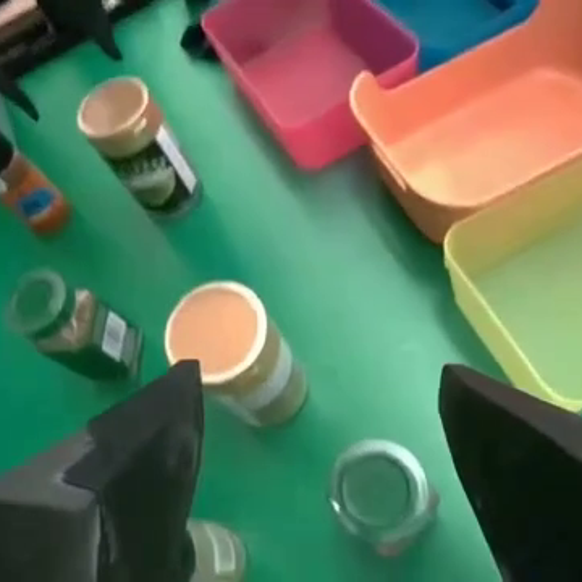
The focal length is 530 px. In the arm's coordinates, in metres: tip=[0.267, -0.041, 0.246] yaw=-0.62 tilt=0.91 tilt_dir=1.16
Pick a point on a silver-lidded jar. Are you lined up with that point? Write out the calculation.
Silver-lidded jar: pixel (383, 493)
Spot straight below the gripper: (385, 497)
Offset right in the picture: about 0.000 m
Offset up in the picture: about 0.001 m
Picture right, in the arm's axes = (cos(yaw), sin(yaw)) = (cos(-0.62), sin(-0.62)) = (0.814, -0.581)
Picture up, in the arm's axes = (-sin(yaw), cos(yaw)) = (0.581, 0.814)
Move = offset right * picture right + offset up * picture up = 0.000 * (0.814, -0.581) + 0.001 * (0.581, 0.814) = (0.001, 0.001) m
Target = tip + move = (0.267, -0.041) + (0.001, 0.001) = (0.268, -0.040) m
Distance to move = sqrt(0.001^2 + 0.001^2) = 0.001 m
Lined up (within 0.02 m)? 0.001 < 0.02, so yes
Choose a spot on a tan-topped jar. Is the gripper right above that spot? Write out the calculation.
Tan-topped jar: pixel (120, 120)
Spot straight below the gripper: (385, 497)
Offset right in the picture: about -0.163 m
Offset up in the picture: about 0.263 m
Picture right, in the arm's axes = (cos(yaw), sin(yaw)) = (cos(-0.62), sin(-0.62)) = (0.814, -0.581)
Picture up, in the arm's axes = (-sin(yaw), cos(yaw)) = (0.581, 0.814)
Move = offset right * picture right + offset up * picture up = -0.163 * (0.814, -0.581) + 0.263 * (0.581, 0.814) = (0.020, 0.309) m
Target = tip + move = (0.267, -0.041) + (0.020, 0.309) = (0.287, 0.268) m
Distance to move = sqrt(0.020^2 + 0.309^2) = 0.310 m
Lined up (within 0.02 m)? 0.310 >= 0.02, so no
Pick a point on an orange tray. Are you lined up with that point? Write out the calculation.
Orange tray: pixel (480, 126)
Spot straight below the gripper: (385, 497)
Offset right in the picture: about 0.099 m
Offset up in the picture: about 0.295 m
Picture right, in the arm's axes = (cos(yaw), sin(yaw)) = (cos(-0.62), sin(-0.62)) = (0.814, -0.581)
Picture up, in the arm's axes = (-sin(yaw), cos(yaw)) = (0.581, 0.814)
Move = offset right * picture right + offset up * picture up = 0.099 * (0.814, -0.581) + 0.295 * (0.581, 0.814) = (0.252, 0.183) m
Target = tip + move = (0.267, -0.041) + (0.252, 0.183) = (0.519, 0.142) m
Distance to move = sqrt(0.252^2 + 0.183^2) = 0.311 m
Lined up (within 0.02 m)? 0.311 >= 0.02, so no
